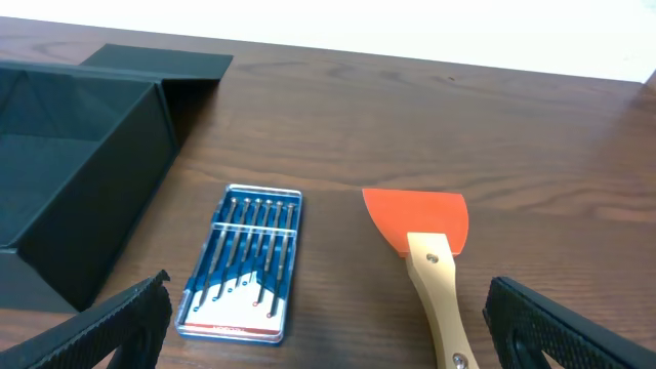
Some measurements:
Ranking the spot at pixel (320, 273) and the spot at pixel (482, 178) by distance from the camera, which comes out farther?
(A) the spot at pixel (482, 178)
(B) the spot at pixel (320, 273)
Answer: (A)
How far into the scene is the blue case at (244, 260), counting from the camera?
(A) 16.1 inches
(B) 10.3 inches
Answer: (B)
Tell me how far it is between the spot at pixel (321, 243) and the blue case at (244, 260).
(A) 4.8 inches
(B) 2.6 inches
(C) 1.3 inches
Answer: (B)
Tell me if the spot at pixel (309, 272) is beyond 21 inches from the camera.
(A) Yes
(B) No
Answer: (B)
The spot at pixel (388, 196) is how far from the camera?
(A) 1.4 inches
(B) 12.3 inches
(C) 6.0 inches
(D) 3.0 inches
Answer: (B)
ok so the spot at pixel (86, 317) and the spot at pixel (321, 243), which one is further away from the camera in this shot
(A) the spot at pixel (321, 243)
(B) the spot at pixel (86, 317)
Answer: (A)
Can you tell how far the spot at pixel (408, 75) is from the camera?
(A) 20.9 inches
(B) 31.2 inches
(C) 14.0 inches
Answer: (A)
